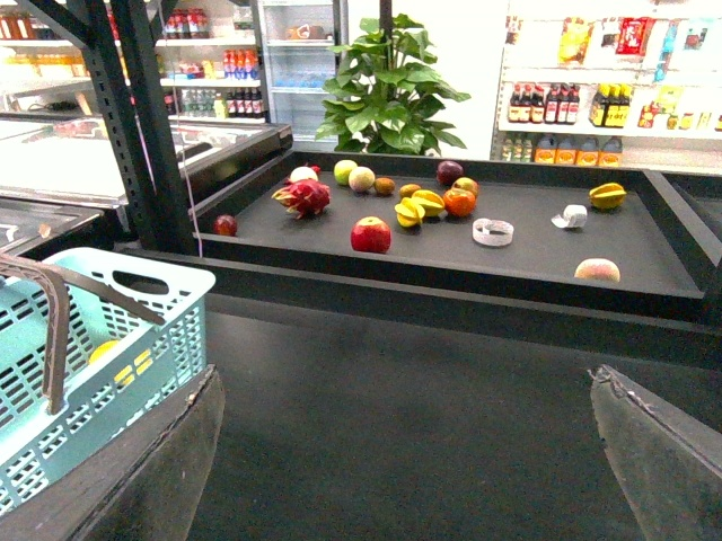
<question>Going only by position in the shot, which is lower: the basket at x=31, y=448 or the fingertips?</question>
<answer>The basket at x=31, y=448.</answer>
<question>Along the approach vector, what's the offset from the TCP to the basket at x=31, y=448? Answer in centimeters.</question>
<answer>Approx. 18 cm.</answer>
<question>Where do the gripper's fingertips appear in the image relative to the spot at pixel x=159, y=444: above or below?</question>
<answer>Above.</answer>
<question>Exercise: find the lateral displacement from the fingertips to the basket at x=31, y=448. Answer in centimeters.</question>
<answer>Left by 29 cm.</answer>
